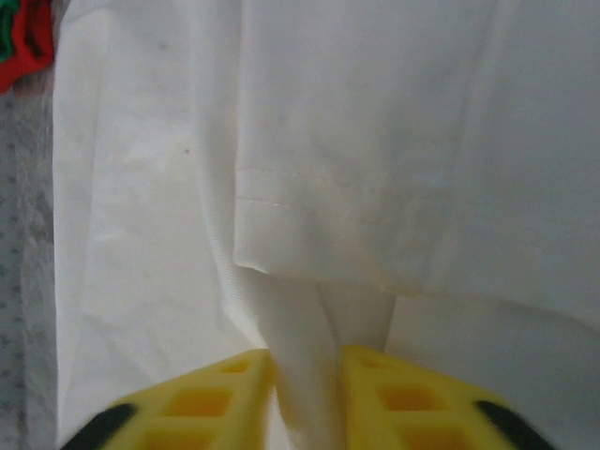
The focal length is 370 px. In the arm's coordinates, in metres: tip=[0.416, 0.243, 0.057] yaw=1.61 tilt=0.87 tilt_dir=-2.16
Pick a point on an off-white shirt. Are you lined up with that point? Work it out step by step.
Off-white shirt: at (328, 141)
Going straight down, the gripper lands at: (326, 355)
Offset right in the picture ~ -0.009 m
Offset up in the picture ~ 0.063 m
Picture right, in the arm's axes = (cos(yaw), sin(yaw)) = (cos(1.61), sin(1.61)) = (-0.039, 0.999)
Picture up, in the arm's axes = (-sin(yaw), cos(yaw)) = (-0.999, -0.039)
Move = offset right * picture right + offset up * picture up = -0.009 * (-0.039, 0.999) + 0.063 * (-0.999, -0.039) = (-0.063, -0.011) m
Target = tip + move = (0.416, 0.243) + (-0.063, -0.011) = (0.353, 0.232) m
Length of the move = sqrt((-0.063)**2 + (-0.011)**2) = 0.064 m
Lined up (within 0.02 m)? 0.064 >= 0.02, so no
